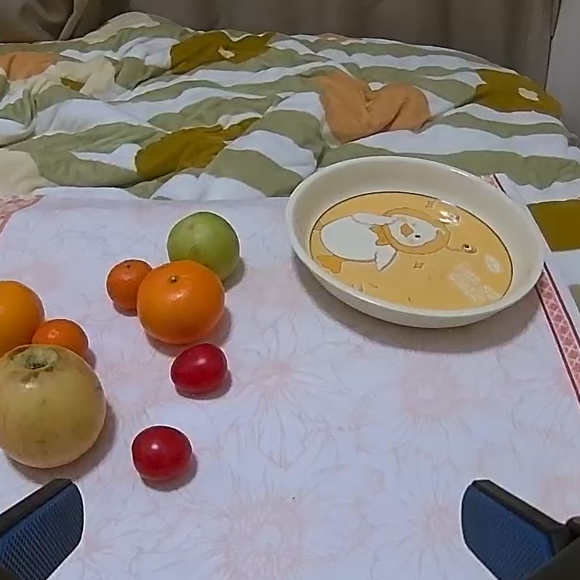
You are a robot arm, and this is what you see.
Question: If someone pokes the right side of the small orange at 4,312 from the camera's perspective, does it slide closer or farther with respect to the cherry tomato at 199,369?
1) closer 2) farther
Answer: 2) farther

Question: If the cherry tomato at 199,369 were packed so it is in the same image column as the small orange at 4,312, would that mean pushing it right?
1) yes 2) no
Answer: 2) no

